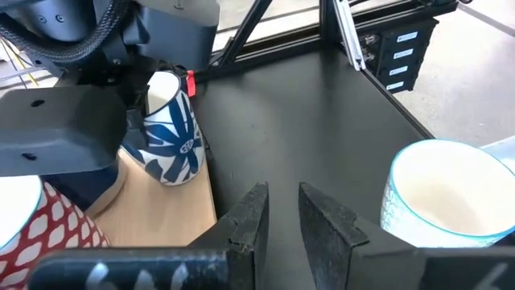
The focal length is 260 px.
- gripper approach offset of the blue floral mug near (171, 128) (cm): 14.5
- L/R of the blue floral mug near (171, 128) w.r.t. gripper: left
